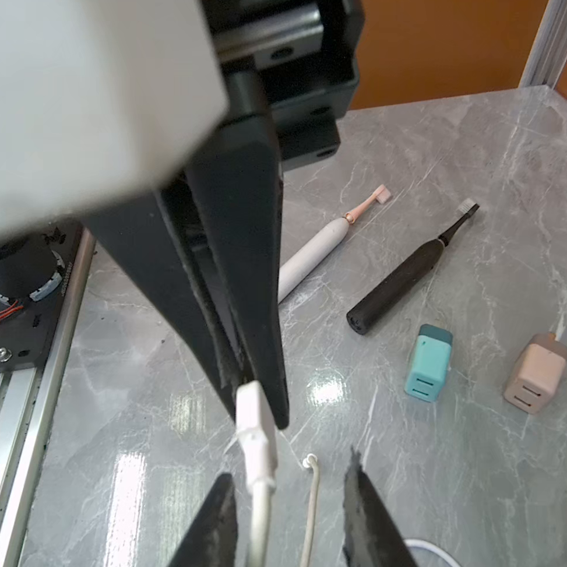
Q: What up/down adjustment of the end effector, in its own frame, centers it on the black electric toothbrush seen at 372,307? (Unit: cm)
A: The up/down move of the end effector in its own frame that lines it up with the black electric toothbrush seen at 372,307 is 10.6 cm down.
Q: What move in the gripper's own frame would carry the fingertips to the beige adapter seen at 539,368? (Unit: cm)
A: The TCP reaches the beige adapter seen at 539,368 after a tool-frame translation of 18.7 cm to the right, 10.9 cm down and 17.5 cm forward.
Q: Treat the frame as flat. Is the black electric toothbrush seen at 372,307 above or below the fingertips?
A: In the frame, the black electric toothbrush seen at 372,307 is above the fingertips.
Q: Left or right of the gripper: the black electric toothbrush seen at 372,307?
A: To bring the tool in line with the black electric toothbrush seen at 372,307, nudge it right.
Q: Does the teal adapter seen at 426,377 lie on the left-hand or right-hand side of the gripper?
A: From the hand's current position, the teal adapter seen at 426,377 is to the right.
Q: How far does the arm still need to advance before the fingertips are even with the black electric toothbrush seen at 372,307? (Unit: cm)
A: The fingertips would come level with the black electric toothbrush seen at 372,307 after a forward move of 25.1 cm.
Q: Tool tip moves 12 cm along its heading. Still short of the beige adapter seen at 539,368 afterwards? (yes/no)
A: Yes
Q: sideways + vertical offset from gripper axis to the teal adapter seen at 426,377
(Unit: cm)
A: The in-plane displacement from the gripper axis to the teal adapter seen at 426,377 amounts to 10.2 cm to the right and 11.8 cm down.
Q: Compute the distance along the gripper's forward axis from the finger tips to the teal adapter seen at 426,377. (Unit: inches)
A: In the pointing direction, the distance still to close between the jaws and the teal adapter seen at 426,377 is 6.9 in.
